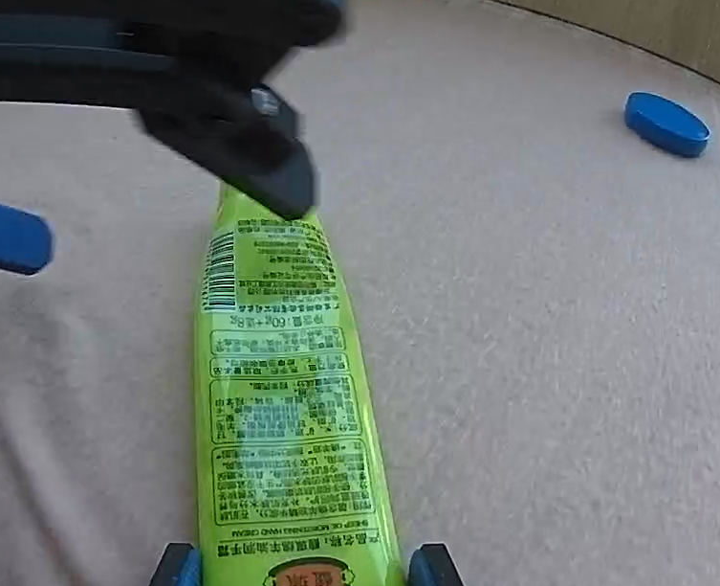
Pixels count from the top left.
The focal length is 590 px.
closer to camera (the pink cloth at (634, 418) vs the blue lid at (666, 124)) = the pink cloth
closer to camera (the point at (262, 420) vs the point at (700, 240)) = the point at (262, 420)
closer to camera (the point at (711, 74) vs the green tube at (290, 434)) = the green tube at (290, 434)
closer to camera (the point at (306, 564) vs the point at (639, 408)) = the point at (306, 564)
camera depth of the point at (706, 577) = 12 centimetres
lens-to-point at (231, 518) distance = 11 centimetres
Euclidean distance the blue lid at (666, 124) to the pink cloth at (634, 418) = 19 centimetres
